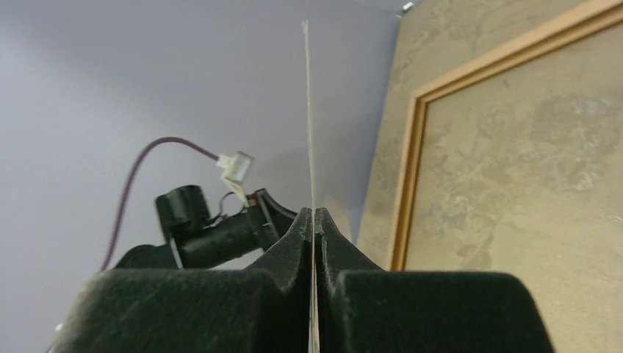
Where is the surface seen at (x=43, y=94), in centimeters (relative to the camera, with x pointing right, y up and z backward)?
(-43.6, 13.9, -50.2)

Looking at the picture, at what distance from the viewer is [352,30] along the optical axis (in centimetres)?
63.0

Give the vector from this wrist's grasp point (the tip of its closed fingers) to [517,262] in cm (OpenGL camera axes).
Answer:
(18.0, -5.6, -13.1)

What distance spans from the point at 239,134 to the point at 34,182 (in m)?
0.333

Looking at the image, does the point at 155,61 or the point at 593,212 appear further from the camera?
the point at 155,61

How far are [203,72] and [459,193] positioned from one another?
0.463m

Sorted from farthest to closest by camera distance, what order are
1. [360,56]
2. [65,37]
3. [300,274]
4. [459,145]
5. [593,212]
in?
[360,56] → [65,37] → [459,145] → [593,212] → [300,274]

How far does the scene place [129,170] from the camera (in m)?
0.542

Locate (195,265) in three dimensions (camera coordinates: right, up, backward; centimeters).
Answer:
(-16.3, -11.2, -42.3)

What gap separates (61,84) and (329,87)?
453 mm

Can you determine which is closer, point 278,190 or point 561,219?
point 561,219

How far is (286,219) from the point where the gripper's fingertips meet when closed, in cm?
27.6

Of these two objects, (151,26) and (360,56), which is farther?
(360,56)

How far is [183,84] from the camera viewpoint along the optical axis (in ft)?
1.821

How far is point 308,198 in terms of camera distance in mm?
629

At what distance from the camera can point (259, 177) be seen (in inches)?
23.67

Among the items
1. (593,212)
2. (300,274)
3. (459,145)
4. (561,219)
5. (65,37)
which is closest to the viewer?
(300,274)

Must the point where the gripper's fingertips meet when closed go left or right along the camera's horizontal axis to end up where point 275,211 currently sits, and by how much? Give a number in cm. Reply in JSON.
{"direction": "left", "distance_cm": 5.4}

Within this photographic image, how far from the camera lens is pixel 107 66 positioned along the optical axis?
522mm

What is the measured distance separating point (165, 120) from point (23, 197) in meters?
0.249

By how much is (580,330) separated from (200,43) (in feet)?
2.042

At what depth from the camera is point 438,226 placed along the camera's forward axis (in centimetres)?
39.0

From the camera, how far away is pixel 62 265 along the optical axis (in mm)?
524

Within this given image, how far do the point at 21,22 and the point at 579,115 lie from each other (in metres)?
0.734

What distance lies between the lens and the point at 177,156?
0.561 m

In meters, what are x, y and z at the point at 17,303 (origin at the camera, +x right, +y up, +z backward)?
(-0.484, -0.196, -0.509)

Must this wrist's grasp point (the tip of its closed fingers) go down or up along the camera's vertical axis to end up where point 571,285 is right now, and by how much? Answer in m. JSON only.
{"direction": "down", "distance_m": 0.063}
